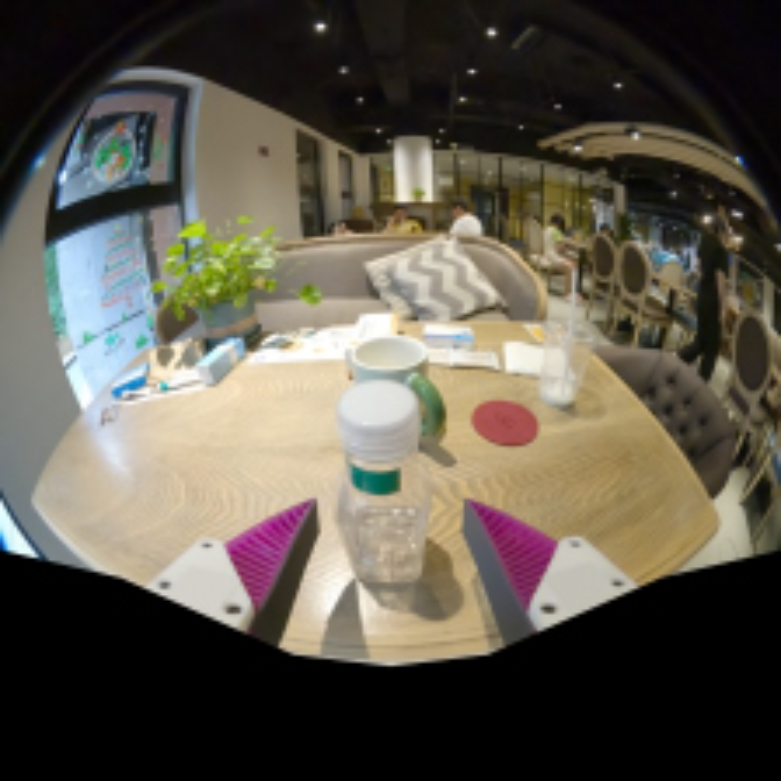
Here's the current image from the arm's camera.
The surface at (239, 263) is 7.0 inches above the work surface.
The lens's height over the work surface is 9.7 inches.
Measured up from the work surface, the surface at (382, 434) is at 6.2 inches.
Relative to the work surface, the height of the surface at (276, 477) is 0.0 inches.
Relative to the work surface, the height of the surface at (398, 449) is 5.8 inches.
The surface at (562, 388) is 1.2 inches above the work surface.
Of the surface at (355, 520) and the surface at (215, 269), the surface at (355, 520) is lower.
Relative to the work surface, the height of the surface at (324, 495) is 0.0 inches.
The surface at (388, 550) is 2.5 inches above the work surface.
